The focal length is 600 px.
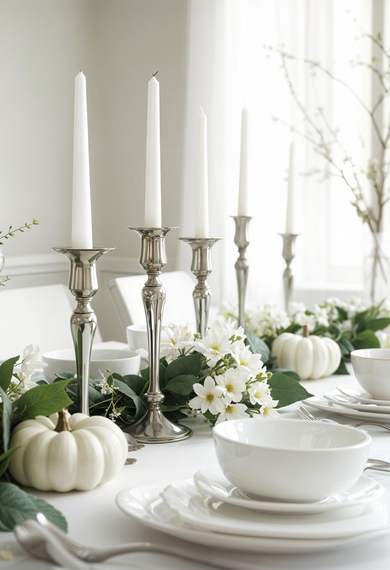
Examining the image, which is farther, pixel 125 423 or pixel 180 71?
pixel 180 71

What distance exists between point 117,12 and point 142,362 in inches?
114

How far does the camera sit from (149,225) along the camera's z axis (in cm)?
82

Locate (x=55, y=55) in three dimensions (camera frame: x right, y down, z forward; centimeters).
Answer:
(-75, -124, 322)

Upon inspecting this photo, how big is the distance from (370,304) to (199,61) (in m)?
1.97

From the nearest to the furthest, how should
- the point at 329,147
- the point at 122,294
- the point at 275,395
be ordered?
1. the point at 275,395
2. the point at 122,294
3. the point at 329,147

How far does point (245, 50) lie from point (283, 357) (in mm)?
2281

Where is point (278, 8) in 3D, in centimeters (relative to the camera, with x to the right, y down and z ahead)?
(42, -140, 302)

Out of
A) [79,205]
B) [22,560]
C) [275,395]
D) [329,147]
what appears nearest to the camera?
[22,560]

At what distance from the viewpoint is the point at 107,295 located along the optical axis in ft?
11.9

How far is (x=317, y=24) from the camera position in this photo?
2.98 metres

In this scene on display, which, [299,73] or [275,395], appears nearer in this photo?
[275,395]

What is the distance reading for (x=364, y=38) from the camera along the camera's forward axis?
9.90ft

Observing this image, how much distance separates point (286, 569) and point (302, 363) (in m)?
0.80

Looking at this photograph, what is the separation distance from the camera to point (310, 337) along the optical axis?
1.29m

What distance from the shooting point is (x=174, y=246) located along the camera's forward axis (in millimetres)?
3410

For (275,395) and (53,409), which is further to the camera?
(275,395)

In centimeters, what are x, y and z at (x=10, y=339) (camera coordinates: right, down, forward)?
(-52, 16, 169)

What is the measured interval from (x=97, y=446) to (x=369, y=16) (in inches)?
117

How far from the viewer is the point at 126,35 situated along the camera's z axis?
137 inches

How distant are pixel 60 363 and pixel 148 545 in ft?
1.69

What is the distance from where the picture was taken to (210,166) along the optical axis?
3193 mm

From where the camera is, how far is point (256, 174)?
10.2 ft
